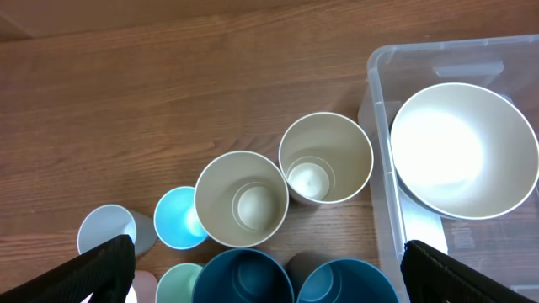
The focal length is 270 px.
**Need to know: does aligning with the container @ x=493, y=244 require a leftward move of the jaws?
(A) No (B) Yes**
(A) No

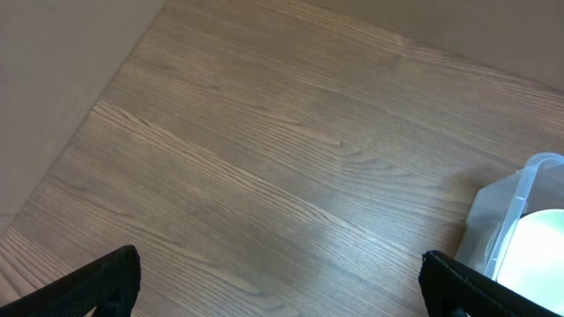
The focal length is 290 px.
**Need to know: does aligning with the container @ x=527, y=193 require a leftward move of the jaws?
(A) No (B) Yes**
(A) No

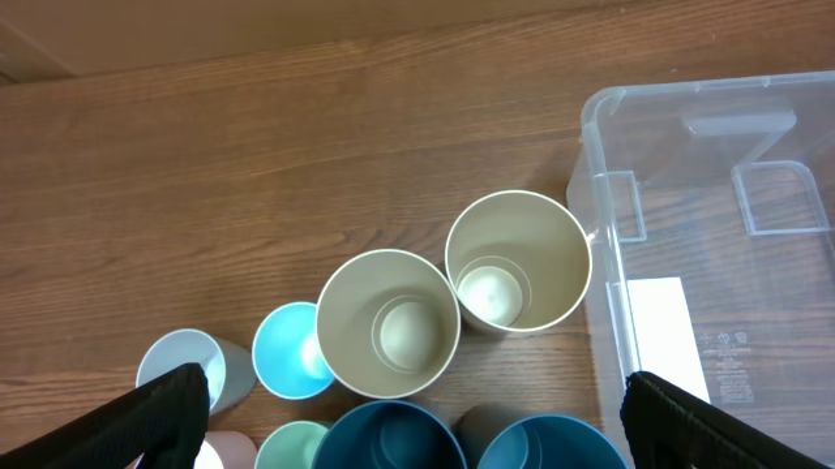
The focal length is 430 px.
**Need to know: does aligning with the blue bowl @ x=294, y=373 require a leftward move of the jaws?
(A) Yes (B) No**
(A) Yes

